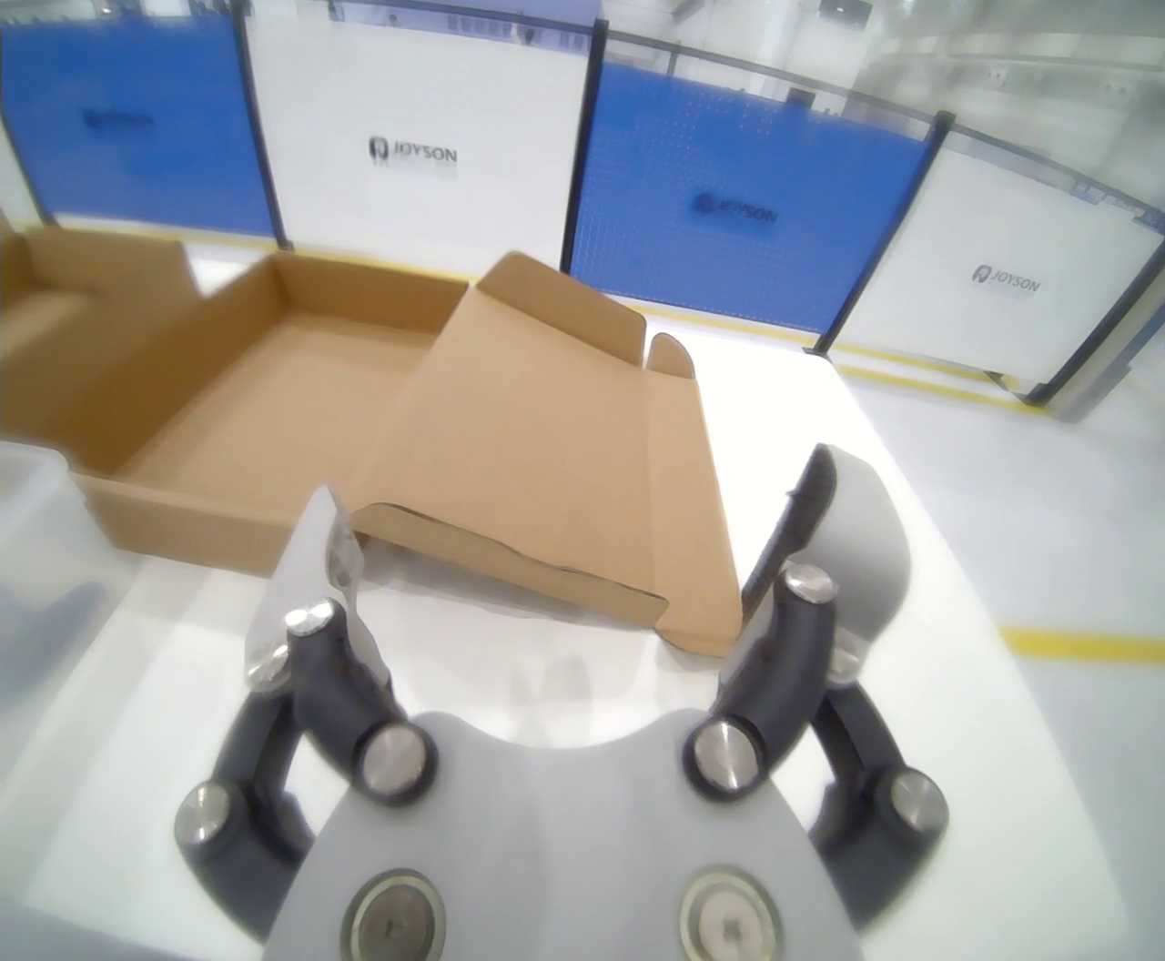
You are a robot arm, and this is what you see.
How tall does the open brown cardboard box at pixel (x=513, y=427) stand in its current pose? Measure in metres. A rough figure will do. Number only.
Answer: 0.09
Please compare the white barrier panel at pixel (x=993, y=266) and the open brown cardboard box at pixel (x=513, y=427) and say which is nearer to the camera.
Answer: open brown cardboard box
